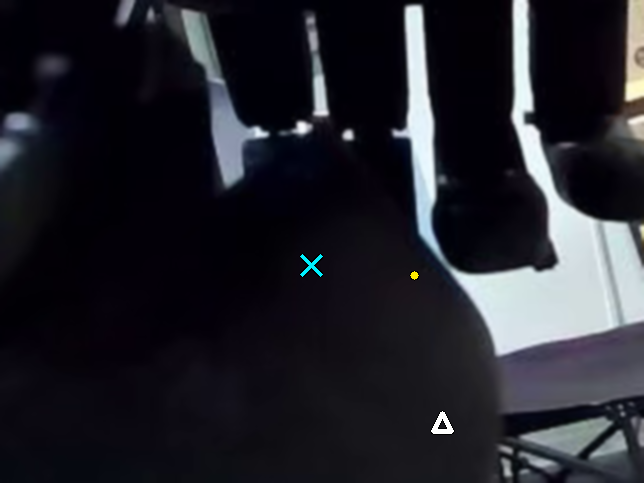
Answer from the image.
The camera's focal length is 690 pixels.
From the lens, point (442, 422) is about 7 cm away.
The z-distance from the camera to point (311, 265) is 7 cm.
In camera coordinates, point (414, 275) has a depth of 7 cm.
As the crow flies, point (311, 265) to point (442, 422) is 2 cm.
